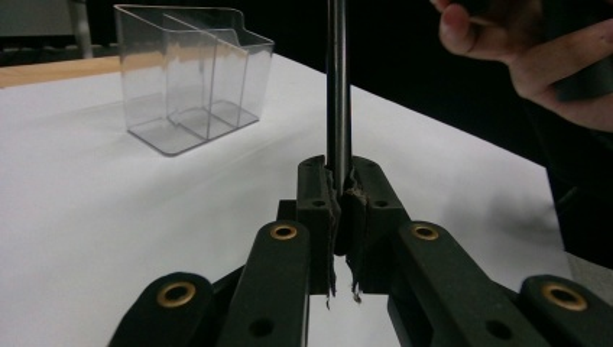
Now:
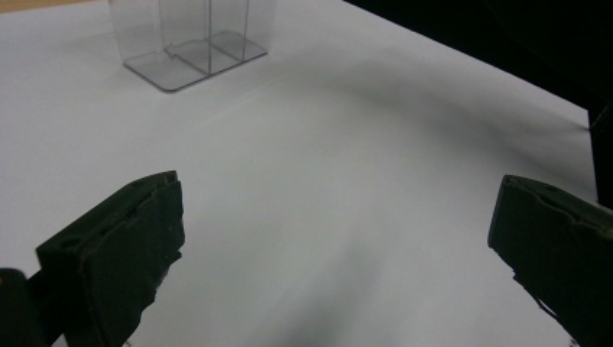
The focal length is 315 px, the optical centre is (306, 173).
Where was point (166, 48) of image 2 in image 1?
[169, 116]
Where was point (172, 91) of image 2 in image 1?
[173, 155]
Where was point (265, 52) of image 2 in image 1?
[257, 119]
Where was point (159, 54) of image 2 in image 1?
[164, 120]
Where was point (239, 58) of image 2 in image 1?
[234, 125]
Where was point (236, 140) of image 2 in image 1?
[232, 200]
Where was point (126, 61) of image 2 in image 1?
[131, 128]
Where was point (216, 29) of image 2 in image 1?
[215, 100]
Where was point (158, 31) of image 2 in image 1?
[164, 102]
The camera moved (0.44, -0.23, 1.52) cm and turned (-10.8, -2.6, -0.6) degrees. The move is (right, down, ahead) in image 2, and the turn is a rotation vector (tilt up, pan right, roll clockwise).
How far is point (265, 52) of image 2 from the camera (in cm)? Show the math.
In image 1: (257, 119)
Lens distortion: small
With the camera's turn undone = (257, 119) rotated by (10.8, 2.6, 0.6) degrees = (270, 55)
Shift in x = 270 - 265 = 5 px, too small to triangulate
Depth ≈ 31.6 cm
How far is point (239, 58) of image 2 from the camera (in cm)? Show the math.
In image 1: (234, 125)
Lens distortion: small
With the camera's turn undone = (234, 125) rotated by (10.8, 2.6, 0.6) degrees = (247, 62)
Shift in x = 247 - 239 = 8 px, too small to triangulate
Depth ≈ 28.7 cm
